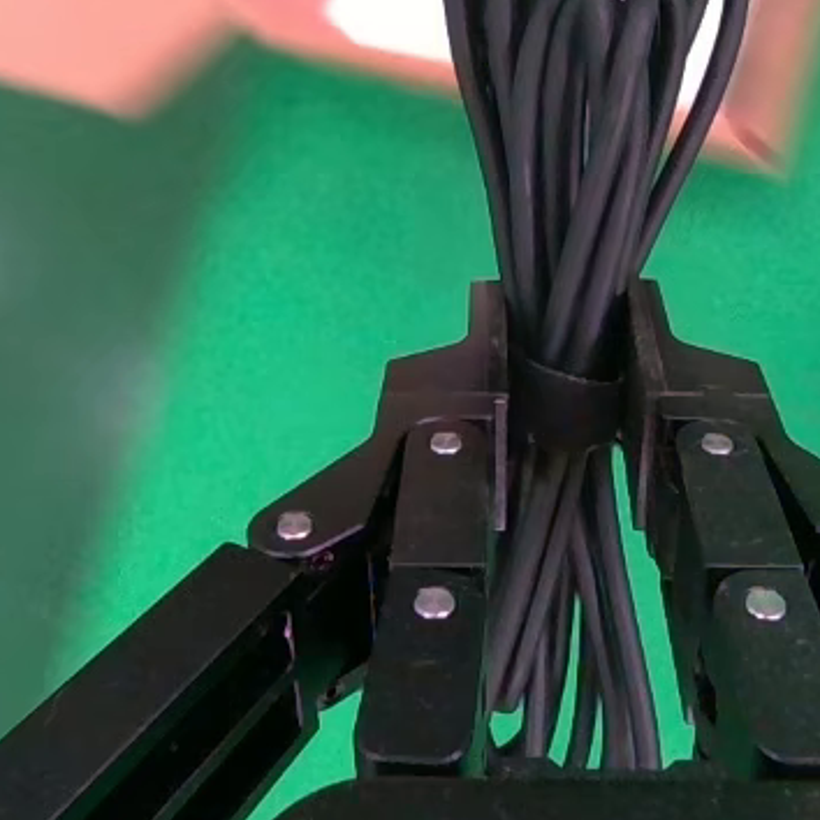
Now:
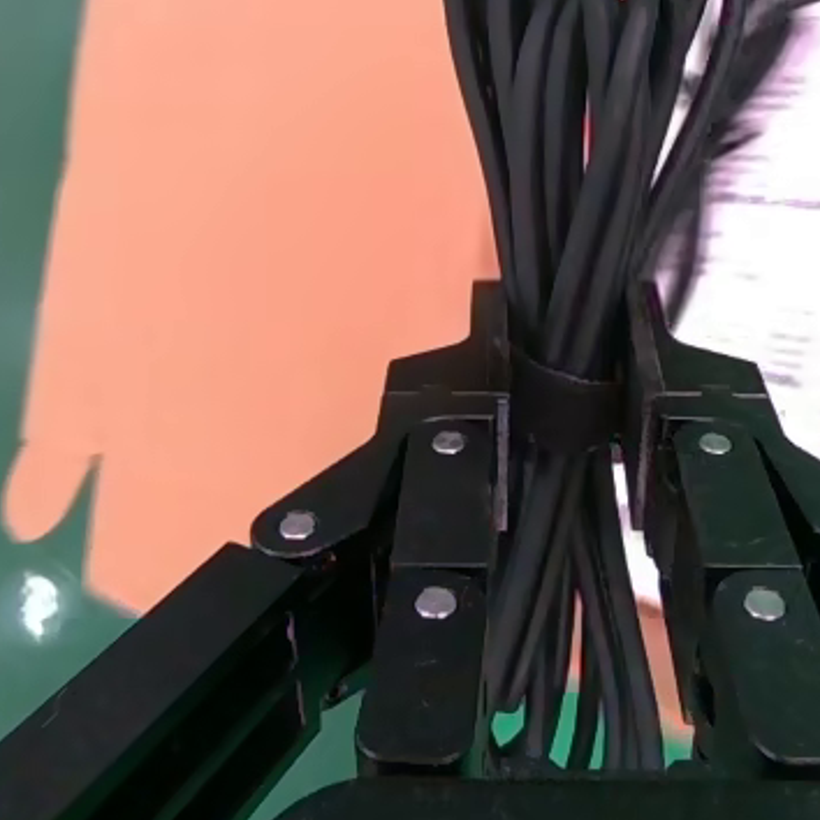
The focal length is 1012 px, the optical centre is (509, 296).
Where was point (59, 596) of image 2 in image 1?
out of view
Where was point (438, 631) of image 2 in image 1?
on the gripper
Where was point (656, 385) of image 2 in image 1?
on the gripper
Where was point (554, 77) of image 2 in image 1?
moved
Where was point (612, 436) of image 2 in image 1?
on the gripper
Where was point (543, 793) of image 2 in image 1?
on the gripper
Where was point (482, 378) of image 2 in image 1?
on the gripper
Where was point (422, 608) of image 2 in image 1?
on the gripper
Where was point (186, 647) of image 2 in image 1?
on the gripper
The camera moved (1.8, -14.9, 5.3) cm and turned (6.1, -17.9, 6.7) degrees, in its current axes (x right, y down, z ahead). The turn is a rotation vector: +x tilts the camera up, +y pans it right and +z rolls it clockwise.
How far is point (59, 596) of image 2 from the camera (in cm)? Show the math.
In image 1: out of view, so can't triangulate
Depth ≈ 51.7 cm
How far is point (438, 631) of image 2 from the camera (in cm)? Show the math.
In image 1: it moves with the camera, so can't triangulate
Depth ≈ 9.2 cm
